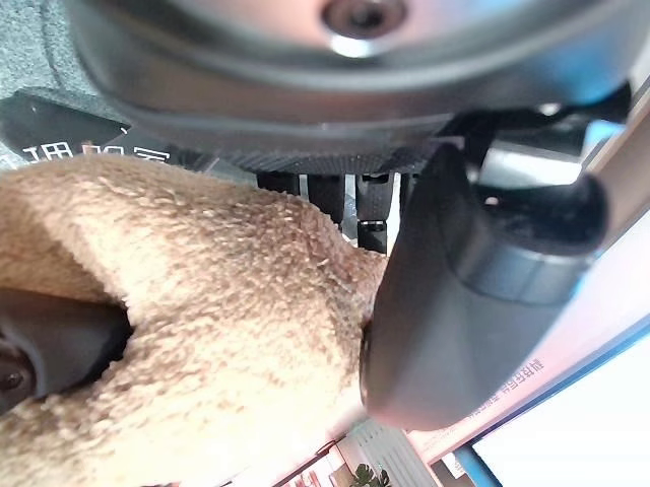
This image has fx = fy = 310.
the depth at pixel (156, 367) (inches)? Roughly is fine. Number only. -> 3
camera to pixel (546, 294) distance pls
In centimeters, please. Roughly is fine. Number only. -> 5
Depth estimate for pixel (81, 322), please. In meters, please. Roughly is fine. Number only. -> 0.07
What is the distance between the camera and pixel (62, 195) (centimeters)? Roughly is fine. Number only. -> 8
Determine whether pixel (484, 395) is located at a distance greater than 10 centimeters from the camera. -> no
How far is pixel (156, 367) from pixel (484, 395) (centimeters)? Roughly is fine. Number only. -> 8
